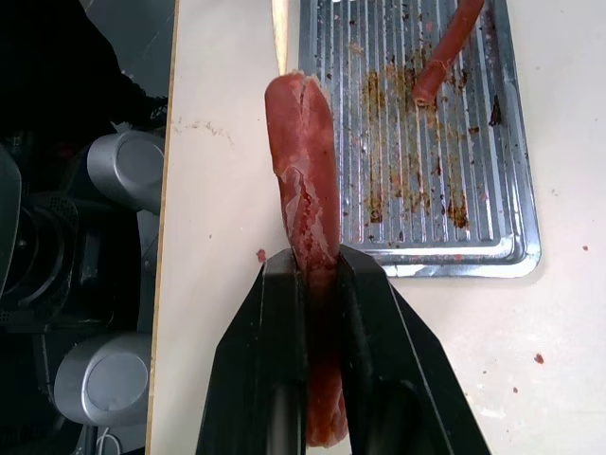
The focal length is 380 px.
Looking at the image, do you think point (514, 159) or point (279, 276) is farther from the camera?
point (514, 159)

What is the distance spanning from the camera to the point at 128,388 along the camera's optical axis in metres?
0.348

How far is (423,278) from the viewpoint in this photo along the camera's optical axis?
220mm

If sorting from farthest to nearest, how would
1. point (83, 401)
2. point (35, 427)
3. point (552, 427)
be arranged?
point (35, 427) → point (83, 401) → point (552, 427)

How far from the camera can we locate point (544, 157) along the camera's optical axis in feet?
0.724

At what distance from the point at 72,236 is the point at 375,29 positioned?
1.039 ft

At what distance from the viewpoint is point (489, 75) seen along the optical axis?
233 mm

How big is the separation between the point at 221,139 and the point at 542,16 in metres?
0.229

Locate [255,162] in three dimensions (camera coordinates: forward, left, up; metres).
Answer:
(0.260, 0.029, 0.044)

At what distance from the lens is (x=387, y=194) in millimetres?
230

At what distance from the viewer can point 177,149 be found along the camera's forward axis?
27.4 centimetres

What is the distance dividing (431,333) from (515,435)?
18.0 cm

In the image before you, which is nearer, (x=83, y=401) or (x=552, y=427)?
(x=552, y=427)

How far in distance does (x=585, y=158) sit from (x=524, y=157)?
3.6 centimetres

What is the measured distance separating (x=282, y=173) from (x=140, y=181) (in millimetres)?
365

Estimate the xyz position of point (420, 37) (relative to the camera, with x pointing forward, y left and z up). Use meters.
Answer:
(0.250, -0.083, 0.127)

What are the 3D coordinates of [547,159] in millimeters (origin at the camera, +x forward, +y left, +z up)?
(220, -148, 39)

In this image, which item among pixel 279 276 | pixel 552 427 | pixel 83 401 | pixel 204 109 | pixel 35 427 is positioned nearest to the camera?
pixel 279 276

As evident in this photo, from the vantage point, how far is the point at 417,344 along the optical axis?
0.211ft

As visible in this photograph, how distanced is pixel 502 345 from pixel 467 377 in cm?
2.6

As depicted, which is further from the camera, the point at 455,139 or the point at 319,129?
the point at 455,139

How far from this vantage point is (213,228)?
253 millimetres

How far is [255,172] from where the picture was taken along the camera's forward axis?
258 millimetres
